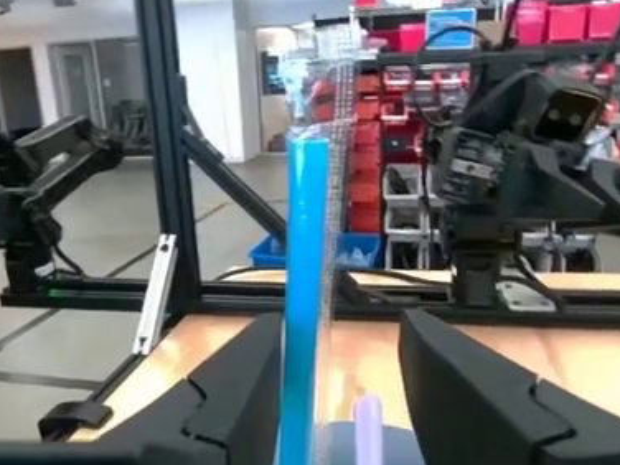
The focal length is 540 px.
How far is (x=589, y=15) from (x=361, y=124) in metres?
0.95

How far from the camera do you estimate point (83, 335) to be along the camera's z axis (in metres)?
2.56

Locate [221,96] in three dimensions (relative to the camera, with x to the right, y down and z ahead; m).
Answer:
(-0.863, -1.321, 5.159)

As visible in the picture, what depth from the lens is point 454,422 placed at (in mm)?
79

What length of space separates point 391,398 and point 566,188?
233mm

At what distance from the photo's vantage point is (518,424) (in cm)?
6.2

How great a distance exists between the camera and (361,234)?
2456mm

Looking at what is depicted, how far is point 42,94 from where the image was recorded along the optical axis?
503.8 cm

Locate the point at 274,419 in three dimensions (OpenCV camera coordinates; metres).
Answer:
(-0.006, 0.031, 0.088)

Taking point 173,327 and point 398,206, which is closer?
point 173,327

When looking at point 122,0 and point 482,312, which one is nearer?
point 482,312

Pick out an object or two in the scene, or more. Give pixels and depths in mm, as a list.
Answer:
- blue utensil (305,297): 103 mm

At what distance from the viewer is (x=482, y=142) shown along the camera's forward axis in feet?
1.44

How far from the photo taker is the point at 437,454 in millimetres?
86

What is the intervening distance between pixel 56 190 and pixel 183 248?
0.23m

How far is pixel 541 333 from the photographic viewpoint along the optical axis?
588mm

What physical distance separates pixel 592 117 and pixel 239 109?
4956mm

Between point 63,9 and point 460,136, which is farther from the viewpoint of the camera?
point 63,9
